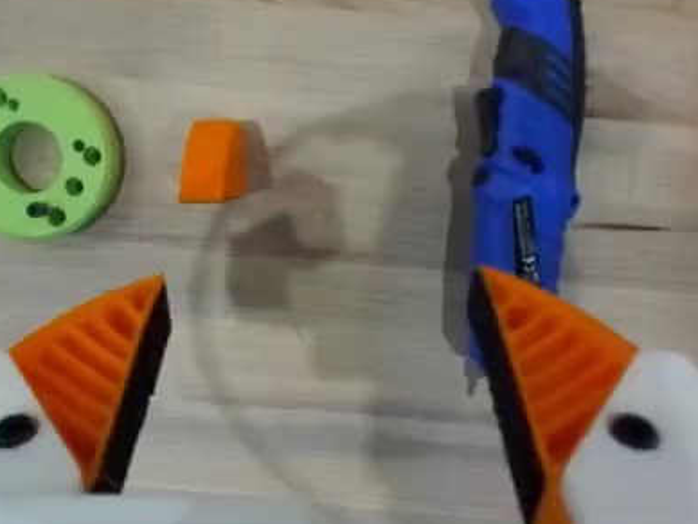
Which one's further back, the blue screwdriver at (x=533, y=159) or the spot at pixel (x=682, y=323)?
The spot at pixel (x=682, y=323)
Estimate the distance that separates the spot at pixel (x=369, y=166) and the blue screwdriver at (x=533, y=159). Use cm.
About 8.6 centimetres
Tell me the distance from the viewpoint to the spot at pixel (x=369, y=166). Use cm.
About 36.6 centimetres
Report the depth value at the spot at pixel (x=448, y=249). Use cm.
About 37.5 centimetres
Using depth, how far is the spot at pixel (x=369, y=301) from the spot at pixel (x=166, y=481), in cm?
About 16.2 centimetres
Q: distance between the spot at pixel (x=448, y=249) and the spot at pixel (x=549, y=247), in cm?
About 5.8 centimetres
Please tell me the depth of the spot at pixel (x=369, y=301) as seen from the camera. Use cm.
About 37.6 centimetres
